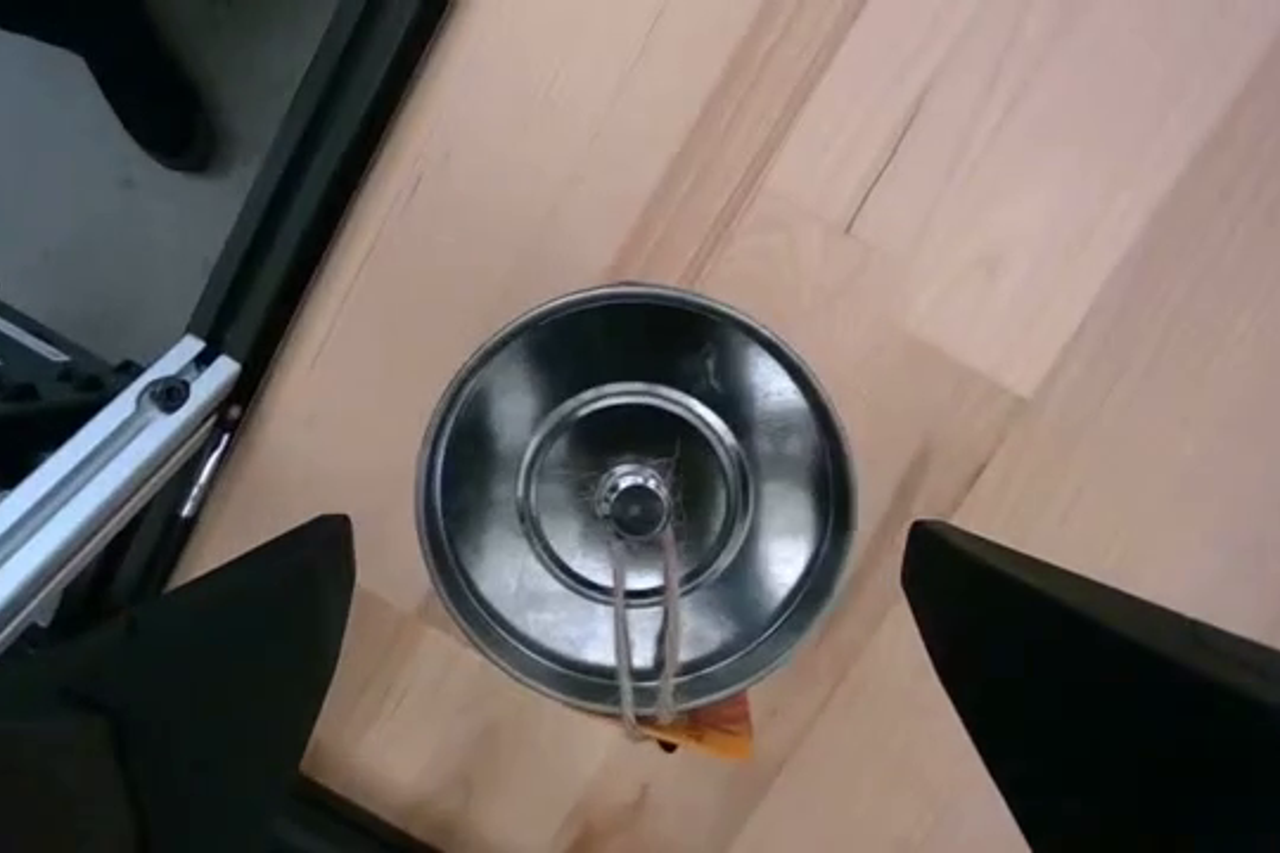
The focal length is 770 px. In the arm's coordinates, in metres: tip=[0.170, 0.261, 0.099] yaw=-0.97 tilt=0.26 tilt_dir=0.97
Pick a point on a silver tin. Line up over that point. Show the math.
Silver tin: pixel (636, 501)
Going straight down, the gripper lands at: (642, 518)
Offset right in the image: about -0.001 m
Offset up in the image: about 0.003 m
Image right, in the arm's axes = (cos(yaw), sin(yaw)) = (cos(-0.97), sin(-0.97)) = (0.565, -0.825)
Image up, in the arm's axes = (-sin(yaw), cos(yaw)) = (0.825, 0.565)
Move = offset right * image right + offset up * image up = -0.001 * (0.565, -0.825) + 0.003 * (0.825, 0.565) = (0.002, 0.003) m
Target = tip + move = (0.170, 0.261) + (0.002, 0.003) = (0.172, 0.264) m
Distance to move = sqrt(0.002^2 + 0.003^2) = 0.004 m
Lined up before moving (within 0.02 m)? 0.004 < 0.02, so yes
